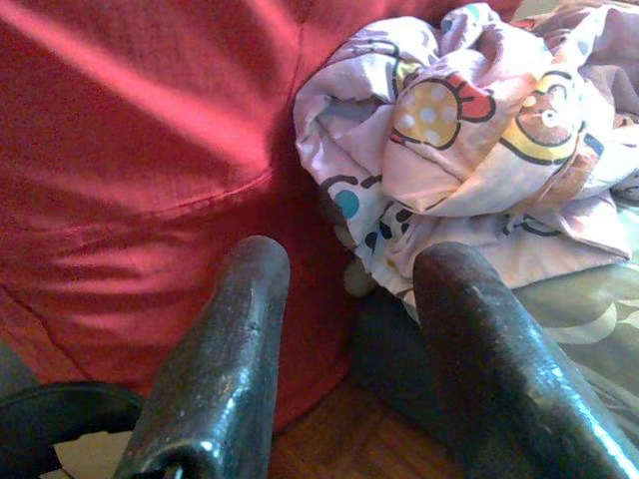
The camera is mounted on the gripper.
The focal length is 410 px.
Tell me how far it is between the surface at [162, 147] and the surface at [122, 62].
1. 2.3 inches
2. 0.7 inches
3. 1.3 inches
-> 1
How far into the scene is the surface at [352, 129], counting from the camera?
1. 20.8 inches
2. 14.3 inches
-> 2
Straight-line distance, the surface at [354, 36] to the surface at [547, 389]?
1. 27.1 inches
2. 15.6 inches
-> 2
